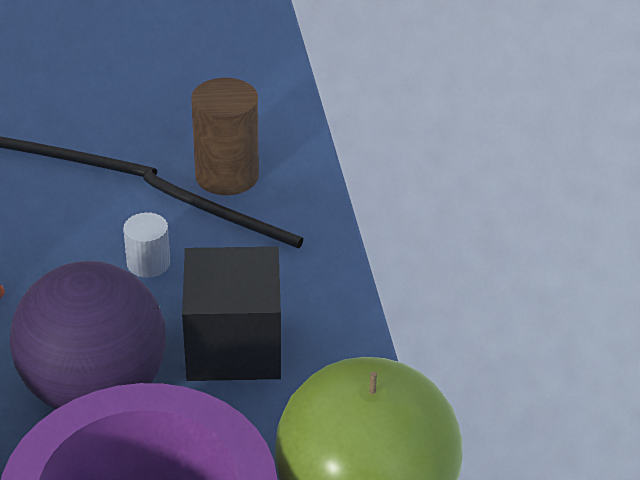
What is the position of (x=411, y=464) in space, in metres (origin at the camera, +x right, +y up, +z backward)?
(0.034, -0.085, -0.526)

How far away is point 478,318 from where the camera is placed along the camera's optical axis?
76.35 inches

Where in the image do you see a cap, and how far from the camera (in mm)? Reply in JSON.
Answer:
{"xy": [147, 244], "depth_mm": 668}

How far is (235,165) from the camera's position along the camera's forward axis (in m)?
0.717

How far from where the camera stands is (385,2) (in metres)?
2.536

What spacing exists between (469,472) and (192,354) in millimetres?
1168

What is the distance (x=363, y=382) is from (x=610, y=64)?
1.958m

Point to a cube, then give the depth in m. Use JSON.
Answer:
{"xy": [232, 313], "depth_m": 0.604}

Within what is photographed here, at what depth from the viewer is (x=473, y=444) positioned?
5.813 ft

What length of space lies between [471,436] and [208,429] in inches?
49.88

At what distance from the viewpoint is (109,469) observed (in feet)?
1.883

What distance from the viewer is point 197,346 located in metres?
0.617

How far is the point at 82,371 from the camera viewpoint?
1.882 feet

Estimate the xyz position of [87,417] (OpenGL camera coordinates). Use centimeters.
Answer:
(-9.2, -7.0, -55.2)

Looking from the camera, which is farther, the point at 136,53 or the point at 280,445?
the point at 136,53

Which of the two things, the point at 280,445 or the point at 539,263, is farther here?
the point at 539,263

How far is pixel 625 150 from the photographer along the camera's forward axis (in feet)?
7.305

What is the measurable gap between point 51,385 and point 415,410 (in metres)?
0.154

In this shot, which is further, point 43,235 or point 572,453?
point 572,453
